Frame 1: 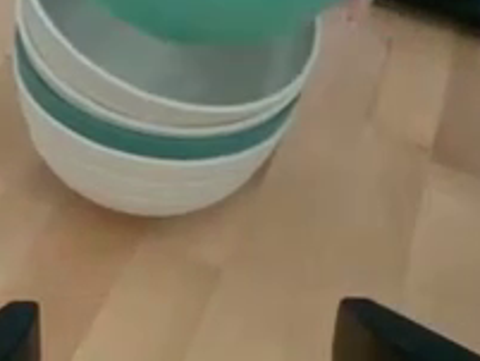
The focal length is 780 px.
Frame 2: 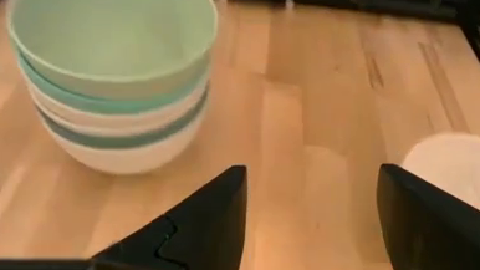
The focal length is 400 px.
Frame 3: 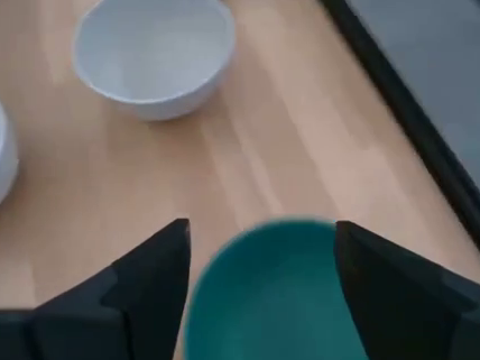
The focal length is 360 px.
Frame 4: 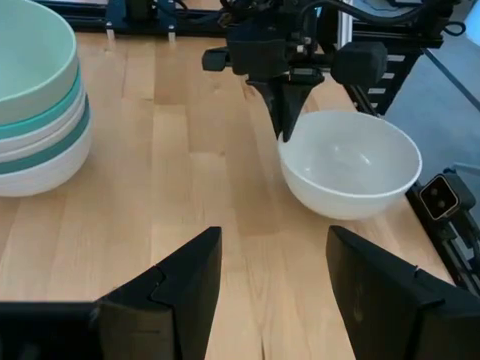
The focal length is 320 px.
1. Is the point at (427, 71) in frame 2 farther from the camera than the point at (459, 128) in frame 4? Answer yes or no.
No
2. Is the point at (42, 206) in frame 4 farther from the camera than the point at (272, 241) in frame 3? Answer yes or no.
Yes
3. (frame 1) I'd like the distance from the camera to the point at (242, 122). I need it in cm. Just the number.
34.6
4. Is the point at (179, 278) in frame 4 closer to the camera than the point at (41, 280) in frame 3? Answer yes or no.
Yes
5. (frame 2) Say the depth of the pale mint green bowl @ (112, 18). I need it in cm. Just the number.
36.9
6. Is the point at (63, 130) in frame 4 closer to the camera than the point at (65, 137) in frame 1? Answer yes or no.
Yes
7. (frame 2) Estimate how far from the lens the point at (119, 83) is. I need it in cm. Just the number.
26.4
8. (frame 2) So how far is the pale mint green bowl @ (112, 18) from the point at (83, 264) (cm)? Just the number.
36.7
